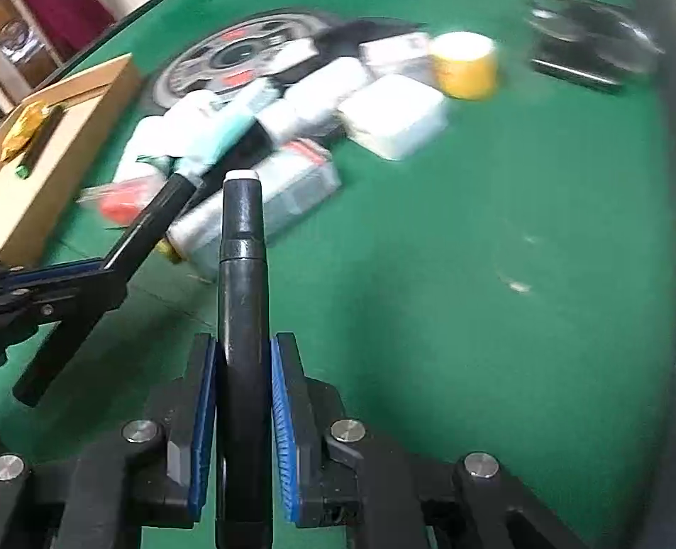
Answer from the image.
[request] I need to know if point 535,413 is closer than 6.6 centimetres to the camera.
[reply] no
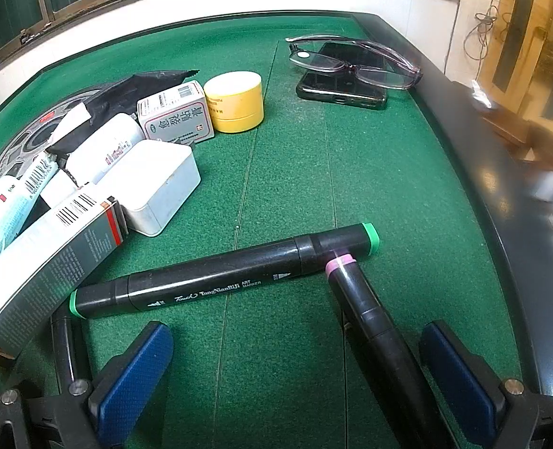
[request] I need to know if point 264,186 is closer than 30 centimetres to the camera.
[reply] yes
